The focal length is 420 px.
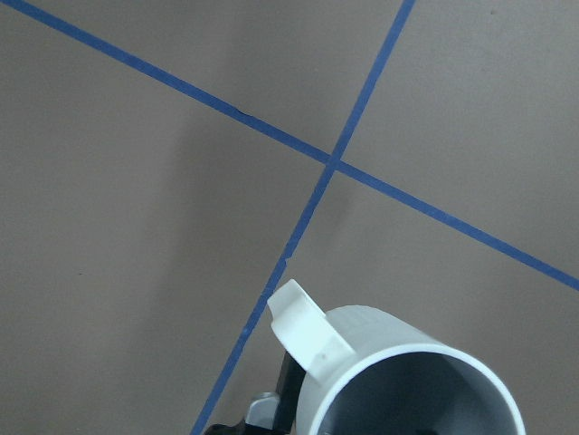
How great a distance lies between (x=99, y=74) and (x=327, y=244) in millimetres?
261

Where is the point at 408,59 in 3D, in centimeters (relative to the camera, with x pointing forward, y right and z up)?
(38.7, 10.9, 14.8)

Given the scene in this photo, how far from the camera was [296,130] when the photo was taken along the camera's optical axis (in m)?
0.391

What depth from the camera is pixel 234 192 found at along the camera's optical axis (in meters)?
0.396

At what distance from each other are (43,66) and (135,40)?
0.280 ft

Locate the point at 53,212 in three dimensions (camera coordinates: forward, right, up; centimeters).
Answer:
(39.2, -22.0, 0.7)

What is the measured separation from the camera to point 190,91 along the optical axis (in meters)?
0.383

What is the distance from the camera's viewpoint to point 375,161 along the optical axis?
15.66 inches

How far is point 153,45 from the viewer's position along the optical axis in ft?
1.237

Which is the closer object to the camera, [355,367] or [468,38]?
[355,367]

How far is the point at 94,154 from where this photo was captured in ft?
1.269

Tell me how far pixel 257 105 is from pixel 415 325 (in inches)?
10.39

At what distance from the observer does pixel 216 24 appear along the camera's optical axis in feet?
1.237

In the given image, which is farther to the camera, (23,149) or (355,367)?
(23,149)

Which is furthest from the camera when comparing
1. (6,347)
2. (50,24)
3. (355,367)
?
(6,347)

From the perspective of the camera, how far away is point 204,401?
1.383ft

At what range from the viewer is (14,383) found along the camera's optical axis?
0.412 meters

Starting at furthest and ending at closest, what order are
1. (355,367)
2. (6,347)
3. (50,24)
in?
1. (6,347)
2. (50,24)
3. (355,367)

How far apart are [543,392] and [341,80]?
1.242 feet

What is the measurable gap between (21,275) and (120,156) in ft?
0.491

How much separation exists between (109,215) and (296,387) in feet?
0.907

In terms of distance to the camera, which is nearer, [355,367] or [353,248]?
[355,367]

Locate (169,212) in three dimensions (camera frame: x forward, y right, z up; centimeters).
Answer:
(39.6, -11.3, 0.7)
